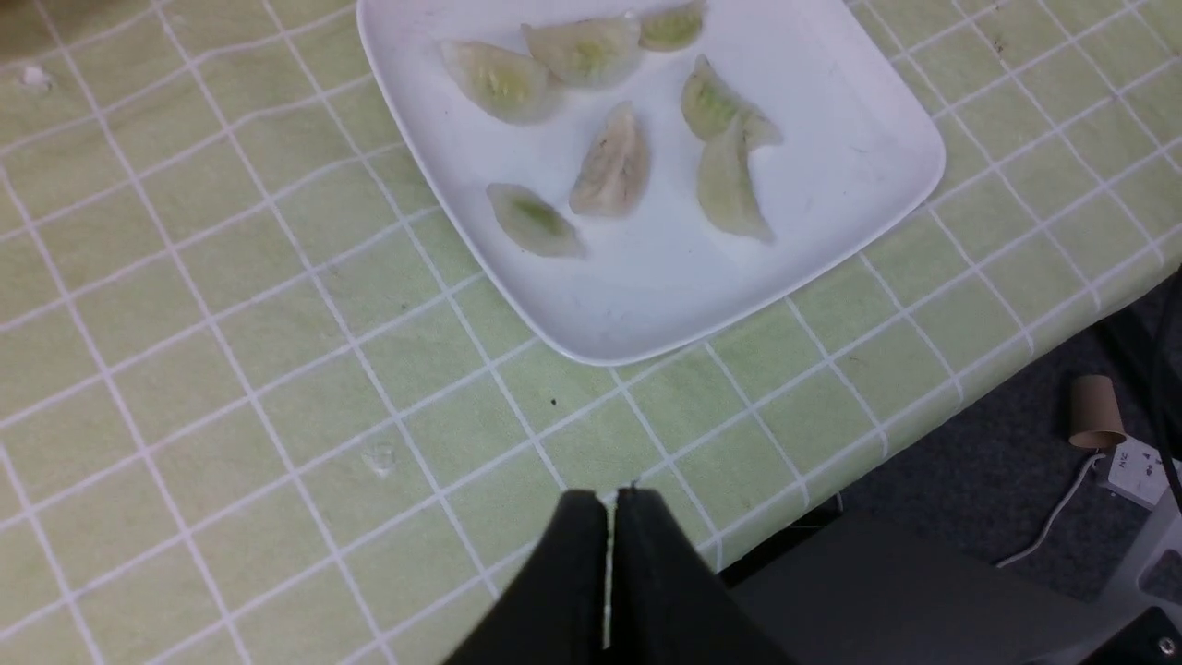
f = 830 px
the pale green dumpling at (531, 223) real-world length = 4.9 centimetres
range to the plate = 39.9 centimetres
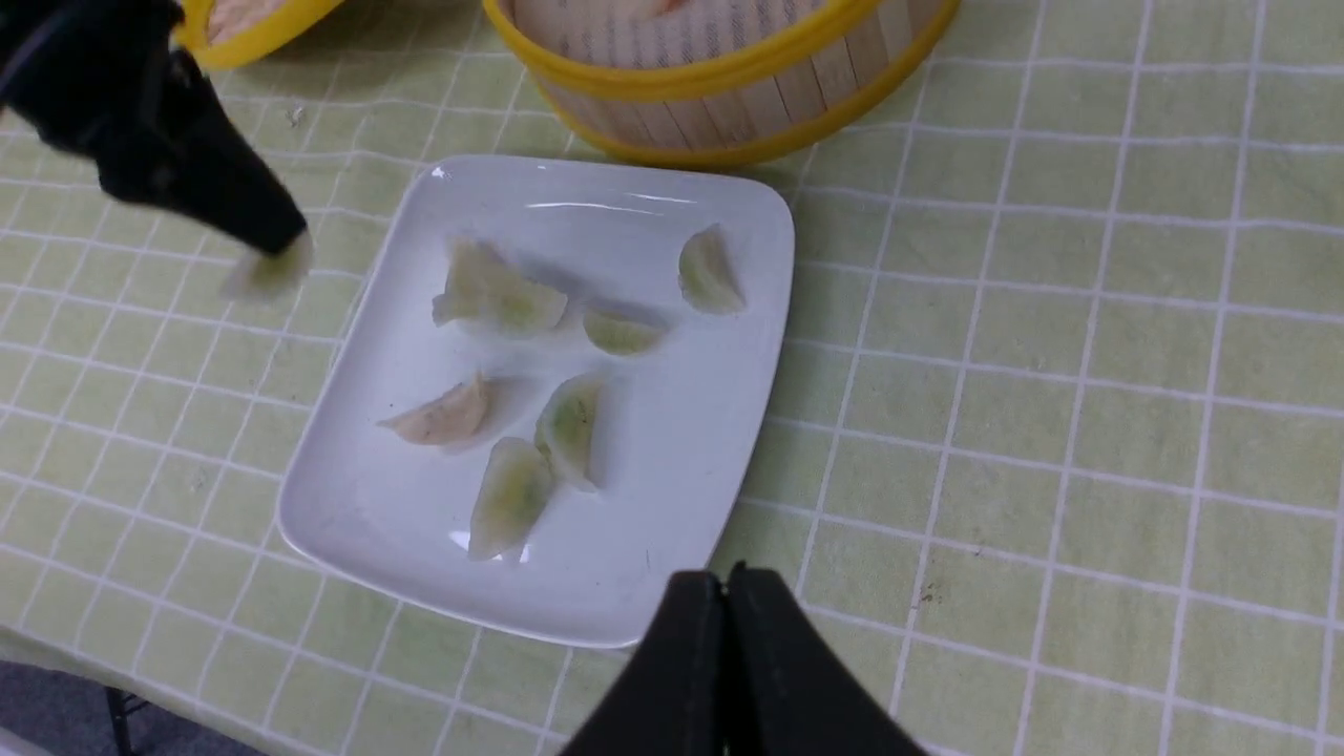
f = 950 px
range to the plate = 50.2 centimetres
